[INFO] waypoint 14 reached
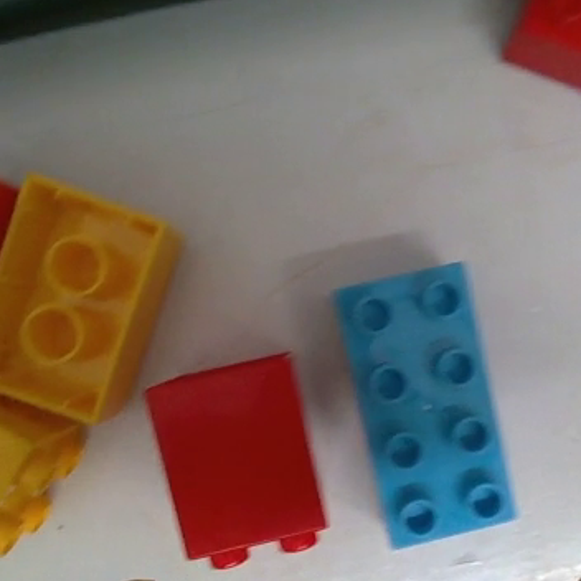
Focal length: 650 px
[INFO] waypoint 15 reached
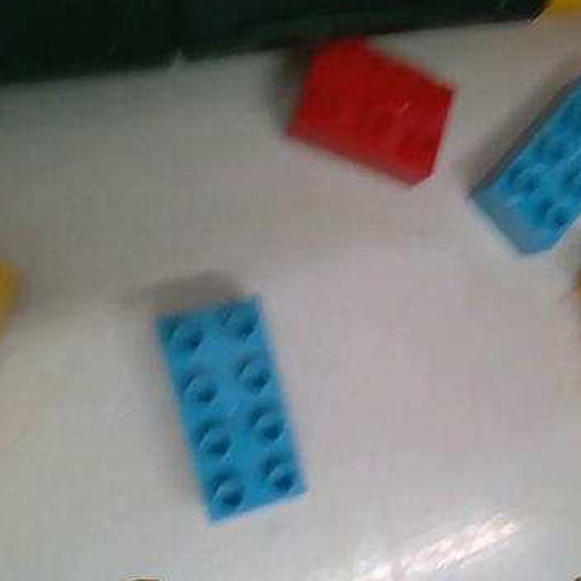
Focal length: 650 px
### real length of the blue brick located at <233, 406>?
It's about 6.3 cm long.

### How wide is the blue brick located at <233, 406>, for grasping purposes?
Looks like 3.1 cm.

